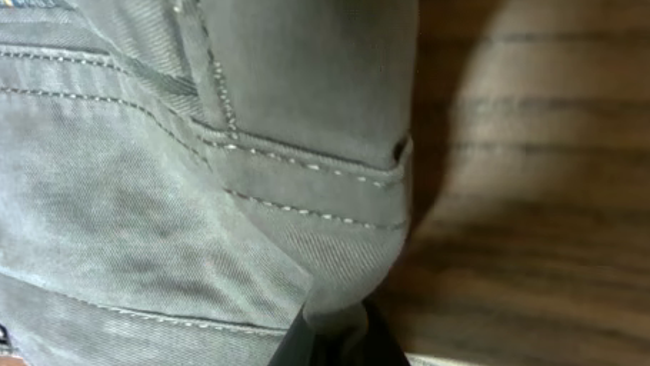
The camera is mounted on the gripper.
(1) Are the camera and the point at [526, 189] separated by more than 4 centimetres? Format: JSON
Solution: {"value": true}
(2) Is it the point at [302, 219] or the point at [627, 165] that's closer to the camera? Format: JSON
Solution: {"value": "point at [627, 165]"}
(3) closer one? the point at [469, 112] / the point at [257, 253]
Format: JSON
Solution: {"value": "point at [469, 112]"}
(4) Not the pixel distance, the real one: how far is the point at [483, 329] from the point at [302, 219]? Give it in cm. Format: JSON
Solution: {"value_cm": 4.1}
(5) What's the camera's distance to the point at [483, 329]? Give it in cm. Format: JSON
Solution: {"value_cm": 8.9}
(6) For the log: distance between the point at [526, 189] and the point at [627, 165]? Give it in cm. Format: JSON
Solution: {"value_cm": 1.6}
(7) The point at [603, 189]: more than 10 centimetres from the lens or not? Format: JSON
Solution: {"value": false}
